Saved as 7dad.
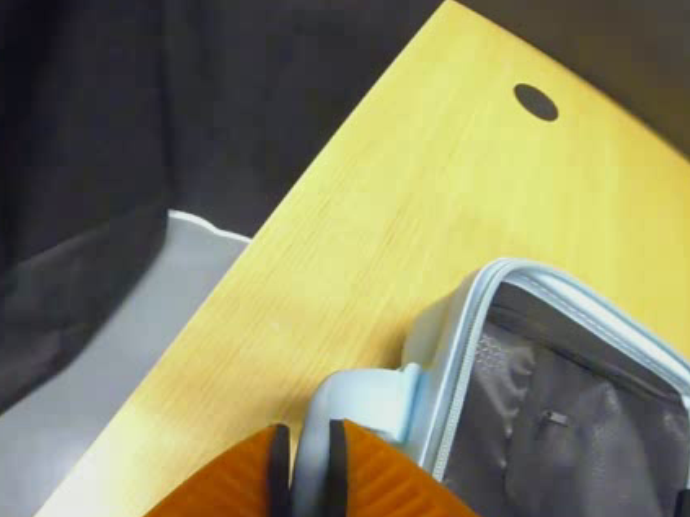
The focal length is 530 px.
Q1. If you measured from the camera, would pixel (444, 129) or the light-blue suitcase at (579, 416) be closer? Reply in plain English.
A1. That's the light-blue suitcase at (579, 416).

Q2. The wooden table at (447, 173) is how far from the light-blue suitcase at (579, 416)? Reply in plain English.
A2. They're about 8.5 inches apart.

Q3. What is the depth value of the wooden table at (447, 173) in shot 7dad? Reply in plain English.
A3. It's 14.8 inches away.

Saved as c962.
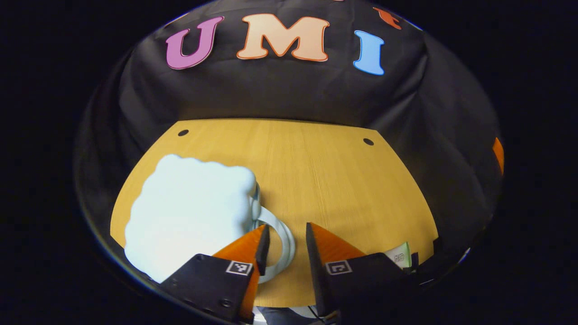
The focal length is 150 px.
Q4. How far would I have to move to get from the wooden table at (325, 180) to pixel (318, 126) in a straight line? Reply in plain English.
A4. It comes to 13.7 inches.

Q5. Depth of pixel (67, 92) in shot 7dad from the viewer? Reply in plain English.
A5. The depth is 21.2 inches.

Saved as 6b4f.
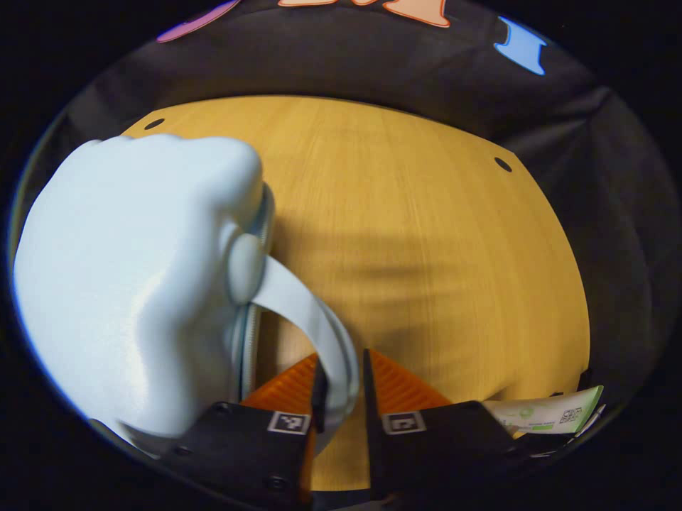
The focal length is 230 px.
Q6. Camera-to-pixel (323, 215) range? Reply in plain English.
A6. The depth is 9.4 inches.

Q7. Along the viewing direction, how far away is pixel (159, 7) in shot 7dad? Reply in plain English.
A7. That's 22.8 inches.

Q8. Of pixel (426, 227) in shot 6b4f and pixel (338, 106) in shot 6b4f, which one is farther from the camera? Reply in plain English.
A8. Pixel (338, 106) in shot 6b4f lies farther out.

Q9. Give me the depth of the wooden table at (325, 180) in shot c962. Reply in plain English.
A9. The wooden table at (325, 180) in shot c962 sits about 15.4 inches away.

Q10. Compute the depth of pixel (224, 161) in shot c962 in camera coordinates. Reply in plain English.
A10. The camera is 16.4 inches from pixel (224, 161) in shot c962.

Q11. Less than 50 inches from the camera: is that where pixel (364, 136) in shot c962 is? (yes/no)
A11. yes

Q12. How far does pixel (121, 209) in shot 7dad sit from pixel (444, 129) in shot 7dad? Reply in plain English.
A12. Around 25.0 inches.

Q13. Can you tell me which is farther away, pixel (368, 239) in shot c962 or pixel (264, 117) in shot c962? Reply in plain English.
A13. Pixel (264, 117) in shot c962 lies farther out.

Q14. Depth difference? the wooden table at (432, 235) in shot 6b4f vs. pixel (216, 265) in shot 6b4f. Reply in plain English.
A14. Just about 6.5 inches.

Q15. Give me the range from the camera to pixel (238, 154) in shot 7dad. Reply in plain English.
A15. That's 34.4 inches.

